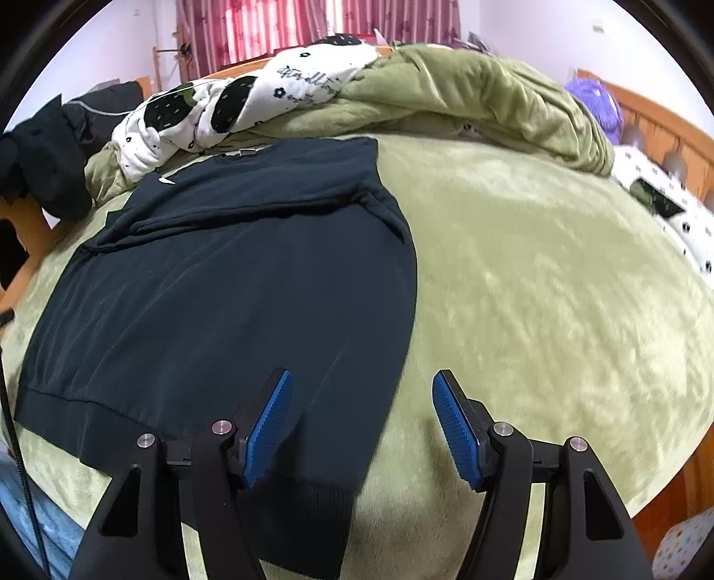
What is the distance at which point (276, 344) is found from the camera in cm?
18.0

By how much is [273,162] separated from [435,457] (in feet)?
1.601

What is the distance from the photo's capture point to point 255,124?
0.522 m

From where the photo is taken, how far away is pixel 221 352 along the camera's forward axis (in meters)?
0.176

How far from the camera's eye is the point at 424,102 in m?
0.468

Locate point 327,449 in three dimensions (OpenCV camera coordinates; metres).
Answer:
(-0.018, 0.076, 0.129)

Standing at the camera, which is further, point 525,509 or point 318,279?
point 318,279

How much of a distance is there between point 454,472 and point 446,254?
0.188m

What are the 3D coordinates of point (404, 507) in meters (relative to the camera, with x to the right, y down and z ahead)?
(0.022, 0.110, 0.118)

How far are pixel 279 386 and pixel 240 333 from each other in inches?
4.21

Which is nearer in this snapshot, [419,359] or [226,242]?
[419,359]

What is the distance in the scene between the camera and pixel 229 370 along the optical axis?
16.6 cm

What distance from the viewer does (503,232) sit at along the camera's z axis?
276 millimetres

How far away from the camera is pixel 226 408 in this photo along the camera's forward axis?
146 millimetres

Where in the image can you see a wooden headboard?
(661, 130)

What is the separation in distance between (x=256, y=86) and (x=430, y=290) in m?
0.593

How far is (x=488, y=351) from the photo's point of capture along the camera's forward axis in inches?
7.06

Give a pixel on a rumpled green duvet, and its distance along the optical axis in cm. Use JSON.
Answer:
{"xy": [469, 98], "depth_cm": 44.7}

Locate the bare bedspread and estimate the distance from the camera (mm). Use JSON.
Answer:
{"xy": [536, 277], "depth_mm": 226}

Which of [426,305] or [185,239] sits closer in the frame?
[426,305]
